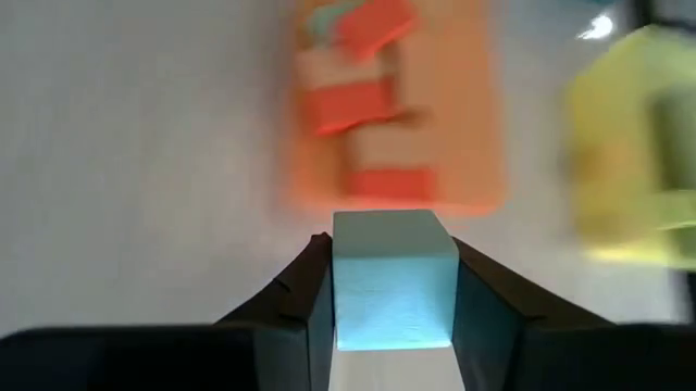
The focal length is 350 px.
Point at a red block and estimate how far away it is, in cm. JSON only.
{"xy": [349, 104], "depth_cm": 23.6}
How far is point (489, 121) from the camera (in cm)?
21.5
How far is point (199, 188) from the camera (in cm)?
21.5
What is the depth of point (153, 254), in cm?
20.0
